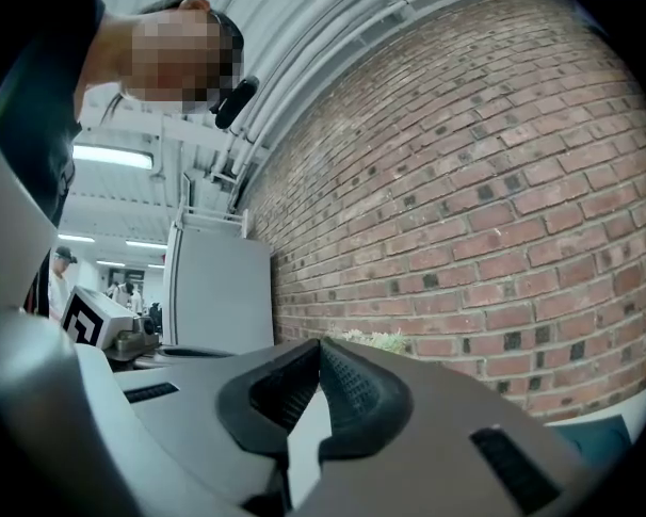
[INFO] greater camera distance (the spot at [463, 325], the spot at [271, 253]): The spot at [271, 253].
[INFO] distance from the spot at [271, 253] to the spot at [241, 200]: 150.7 cm.
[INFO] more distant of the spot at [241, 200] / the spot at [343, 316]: The spot at [241, 200].
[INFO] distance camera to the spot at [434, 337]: 35.7 cm.
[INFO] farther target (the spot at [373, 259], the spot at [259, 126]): The spot at [259, 126].
